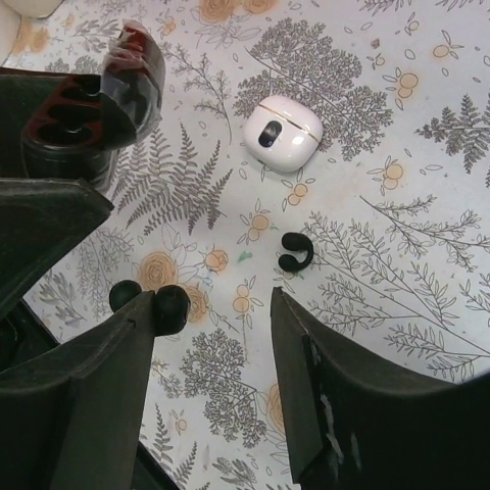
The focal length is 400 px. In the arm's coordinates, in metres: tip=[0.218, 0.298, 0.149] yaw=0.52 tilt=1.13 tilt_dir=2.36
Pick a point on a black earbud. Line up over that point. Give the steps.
Black earbud: at (294, 242)
Going straight down, the gripper lands at: (316, 312)
Offset right in the image ≈ -0.010 m
Offset up in the image ≈ 0.046 m
Image right, in the arm's axes = (cos(yaw), sin(yaw)) = (cos(0.52), sin(0.52)) = (0.868, 0.497)
Image up, in the arm's axes = (-sin(yaw), cos(yaw)) = (-0.497, 0.868)
Move = offset right × image right + offset up × image up = -0.010 × (0.868, 0.497) + 0.046 × (-0.497, 0.868) = (-0.032, 0.035) m
Goal = tip + move = (0.218, 0.298) + (-0.032, 0.035) = (0.186, 0.333) m
Distance to move = √((-0.032)² + 0.035²) = 0.047 m
Lined up before moving (within 0.02 m)? 0.047 ≥ 0.02, so no
